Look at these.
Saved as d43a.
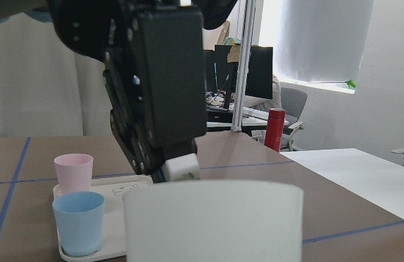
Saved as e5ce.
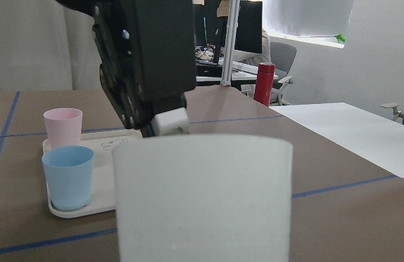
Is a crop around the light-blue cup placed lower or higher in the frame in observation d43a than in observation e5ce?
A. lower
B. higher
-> A
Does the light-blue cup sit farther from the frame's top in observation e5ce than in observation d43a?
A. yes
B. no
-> B
